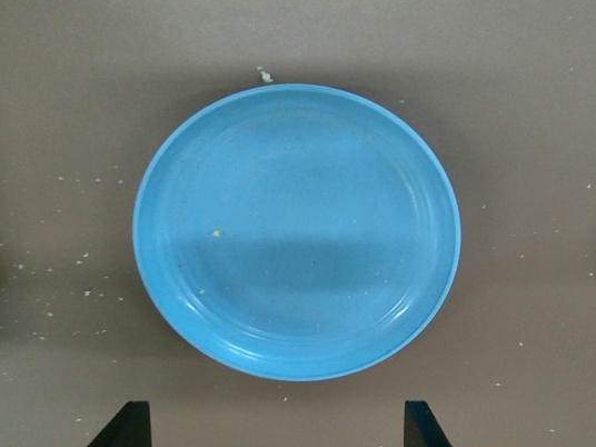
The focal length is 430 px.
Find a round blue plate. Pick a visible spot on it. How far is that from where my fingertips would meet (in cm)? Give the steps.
Where the fingertips would meet: pixel (279, 410), depth ≈ 16.4 cm
Round blue plate: pixel (298, 220), depth ≈ 27.6 cm
Ahead = object depth - fingertip depth = 27.6 - 16.4 = 11.2 cm
Right of the fingertips ≈ 0.5 cm
Down from the fingertips ≈ -7.9 cm
Distance = √(ahead² + right² + down²) = √(11.2² + 0.5² + (-7.9)²) = 13.7 cm
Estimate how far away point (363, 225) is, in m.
0.276
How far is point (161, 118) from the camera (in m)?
0.254
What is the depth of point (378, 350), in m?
0.299
